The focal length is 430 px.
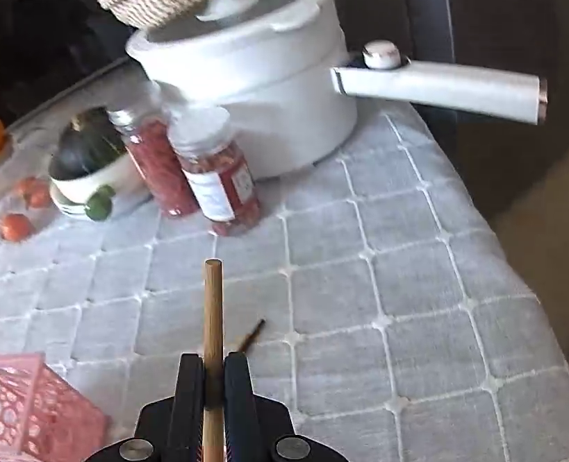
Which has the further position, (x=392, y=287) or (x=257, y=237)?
(x=257, y=237)

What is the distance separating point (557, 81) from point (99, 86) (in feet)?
2.592

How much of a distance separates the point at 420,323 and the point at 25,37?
59.7 centimetres

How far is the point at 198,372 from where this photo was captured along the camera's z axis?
107mm

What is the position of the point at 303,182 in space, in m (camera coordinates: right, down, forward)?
(0.021, -0.051, 0.457)

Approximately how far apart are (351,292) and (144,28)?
34.5 cm

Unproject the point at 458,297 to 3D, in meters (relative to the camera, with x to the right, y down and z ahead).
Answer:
(0.141, 0.050, 0.321)

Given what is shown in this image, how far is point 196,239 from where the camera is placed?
1.439 ft

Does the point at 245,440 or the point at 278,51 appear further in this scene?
the point at 278,51

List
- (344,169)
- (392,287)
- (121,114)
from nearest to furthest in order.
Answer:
(392,287) → (121,114) → (344,169)

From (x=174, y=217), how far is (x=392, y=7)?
39.3cm

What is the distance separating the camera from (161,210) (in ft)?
1.587

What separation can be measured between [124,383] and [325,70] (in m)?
0.348

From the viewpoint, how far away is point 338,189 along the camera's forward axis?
17.26 inches

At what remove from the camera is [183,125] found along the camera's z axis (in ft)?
1.212

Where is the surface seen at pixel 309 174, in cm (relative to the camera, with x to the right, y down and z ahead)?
(2.8, -6.1, 46.5)

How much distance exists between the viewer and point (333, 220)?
411 mm

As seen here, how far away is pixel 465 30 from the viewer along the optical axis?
45.2 centimetres

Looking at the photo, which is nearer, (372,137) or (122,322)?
(122,322)

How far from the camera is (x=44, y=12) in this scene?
0.471 m

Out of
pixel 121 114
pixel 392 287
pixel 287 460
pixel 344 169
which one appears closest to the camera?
pixel 287 460

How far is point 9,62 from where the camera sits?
1.573 ft

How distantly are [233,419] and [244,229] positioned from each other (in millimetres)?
344
